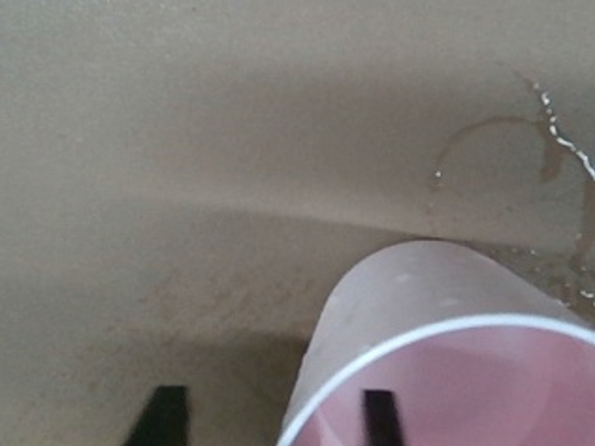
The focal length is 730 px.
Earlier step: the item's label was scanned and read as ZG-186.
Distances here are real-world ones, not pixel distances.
how far apart point (117, 110) and point (226, 87)
1.2 inches

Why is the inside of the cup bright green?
It isn't green; it's pink.

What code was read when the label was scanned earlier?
The label was read as ZG-186.

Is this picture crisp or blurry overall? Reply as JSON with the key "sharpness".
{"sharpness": "blurry"}

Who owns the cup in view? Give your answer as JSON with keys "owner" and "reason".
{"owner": null, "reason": "The photo doesn't show who it belongs to."}

distance from camera to the cup near (541, 398)?
7.8 inches

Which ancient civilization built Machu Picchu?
The Inca

Any idea how far point (145, 209) is from point (225, 102)?
1.4 inches

how far apart the cup near (541, 398) and point (149, 271)
4.4 inches

